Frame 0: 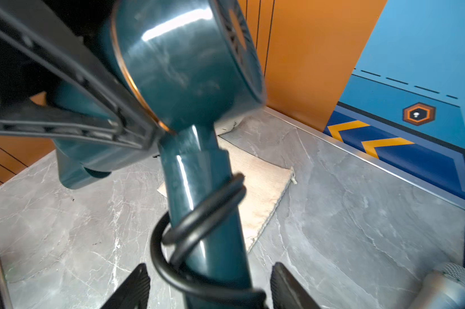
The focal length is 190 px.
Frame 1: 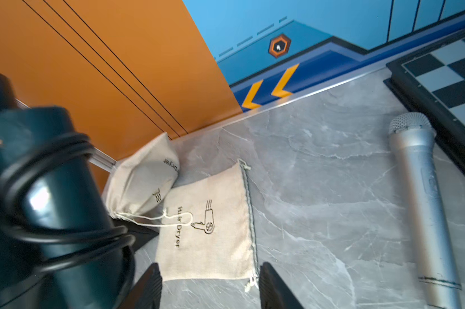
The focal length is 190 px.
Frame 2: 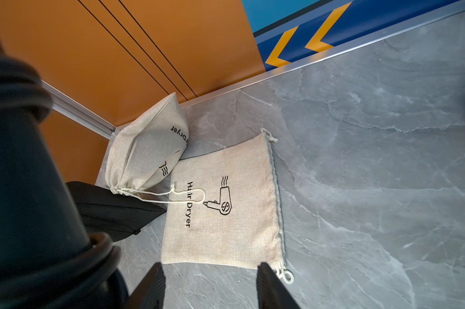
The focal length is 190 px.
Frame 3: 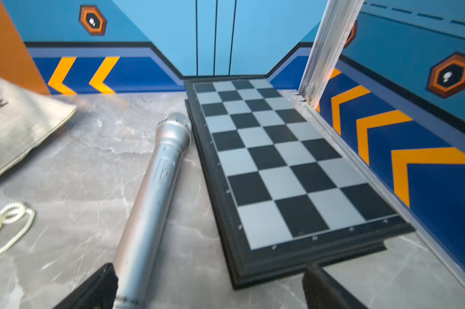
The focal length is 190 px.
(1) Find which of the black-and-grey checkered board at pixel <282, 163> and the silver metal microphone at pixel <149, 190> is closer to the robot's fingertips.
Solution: silver metal microphone
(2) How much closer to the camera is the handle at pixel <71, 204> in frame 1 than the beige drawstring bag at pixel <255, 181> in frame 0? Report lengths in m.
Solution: 0.343
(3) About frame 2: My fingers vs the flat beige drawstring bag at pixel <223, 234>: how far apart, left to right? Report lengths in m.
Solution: 0.023 right
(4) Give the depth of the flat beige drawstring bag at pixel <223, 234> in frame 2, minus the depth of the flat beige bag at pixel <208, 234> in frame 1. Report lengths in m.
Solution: -0.067
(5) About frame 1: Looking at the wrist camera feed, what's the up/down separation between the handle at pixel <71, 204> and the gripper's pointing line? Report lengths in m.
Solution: 0.029 up
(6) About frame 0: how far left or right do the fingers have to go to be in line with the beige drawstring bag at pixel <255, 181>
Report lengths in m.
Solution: 0.103 right
